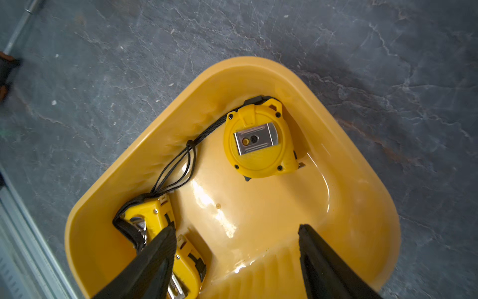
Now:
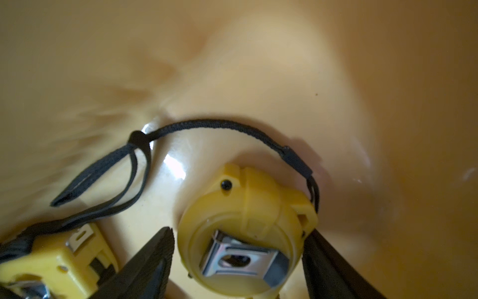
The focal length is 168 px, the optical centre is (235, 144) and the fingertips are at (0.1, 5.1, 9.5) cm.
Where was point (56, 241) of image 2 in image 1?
[153, 199]
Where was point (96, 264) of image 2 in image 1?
[167, 217]
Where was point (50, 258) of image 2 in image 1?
[151, 205]
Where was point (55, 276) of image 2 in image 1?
[150, 216]
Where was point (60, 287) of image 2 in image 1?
[151, 224]
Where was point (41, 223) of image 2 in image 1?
[145, 193]
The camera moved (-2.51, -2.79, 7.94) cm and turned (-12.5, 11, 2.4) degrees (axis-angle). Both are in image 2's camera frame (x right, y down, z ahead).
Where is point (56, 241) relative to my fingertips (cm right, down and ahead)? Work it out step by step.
Match in image 1: (153, 199)
Lens distortion: small
Corrected for the turn = (153, 199) rotated by (12.5, -11, -2.4) degrees = (116, 169)
Shift in y = 169 − 241 = -72 px
Pixels from centre = 169 − 144 = 25 px
Depth = (focal length × move down − pixels from centre × move ahead) / shift = (168 × (-2.79) − 25 × 7.94) / (-72) = (-468.72 − 198.5) / (-72) = -667.22 / (-72) = 9.3 cm
Right of the camera ≈ -9.9 cm
Down from the camera ≈ 5.0 cm
From the fingertips = (right, down, depth) − fingertips = (-9.9, 5.0, 9.3) − (0.1, 5.1, 9.5) = (-10.0, -0.1, -0.2) cm
Would the fingertips close on that exact spot? no
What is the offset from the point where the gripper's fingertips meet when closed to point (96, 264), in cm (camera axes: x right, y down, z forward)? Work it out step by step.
Match in image 1: (167, 217)
Lens distortion: small
Corrected for the turn = (167, 217) rotated by (12.5, -11, -2.4) degrees = (135, 185)
Shift in y = 185 − 264 = -79 px
Pixels from centre = 185 − 144 = 41 px
Depth = (focal length × move down − pixels from centre × move ahead) / shift = (168 × (-2.79) − 41 × 7.94) / (-79) = (-468.72 − 325.54) / (-79) = -794.26 / (-79) = 10.1 cm
Right of the camera ≈ -8.4 cm
Down from the camera ≈ 6.8 cm
From the fingertips = (right, down, depth) − fingertips = (-8.4, 6.8, 10.1) − (0.1, 5.1, 9.5) = (-8.5, 1.7, 0.6) cm
Would the fingertips close on that exact spot? no
